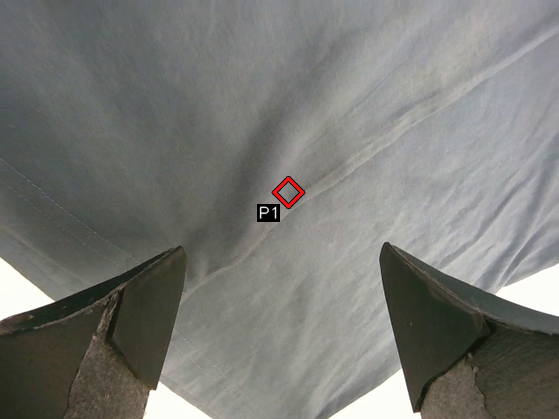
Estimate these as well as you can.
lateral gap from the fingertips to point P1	Right 0.4 cm
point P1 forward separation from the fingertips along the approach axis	4.1 cm
